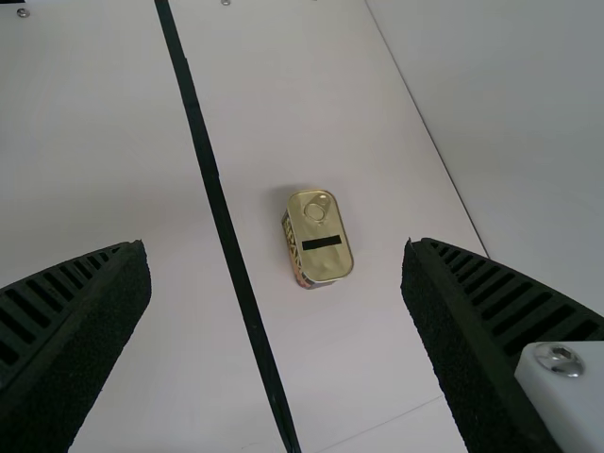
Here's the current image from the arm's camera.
> What's the depth to pixel <573, 180> in m? Round it. Leave out the unit.
0.36
> What's the depth to the tin at <318, 237> in m? Round it. Leave out the unit.
0.39
> What's the depth to pixel <317, 439> in m? Round it. Leave out the unit.
0.36
> What's the depth to pixel <385, 26> in m? Round it. Leave out the unit.
0.57
> What's the depth to pixel <356, 340> in m? Round it. Leave out the unit.
0.40
> What's the depth to pixel <444, 327> in m? Round it. Leave out the unit.
0.08
> How far apart, point to point, are the tin at <318, 237> and pixel <317, 439> in m? Round it. Leave out the unit.
0.20
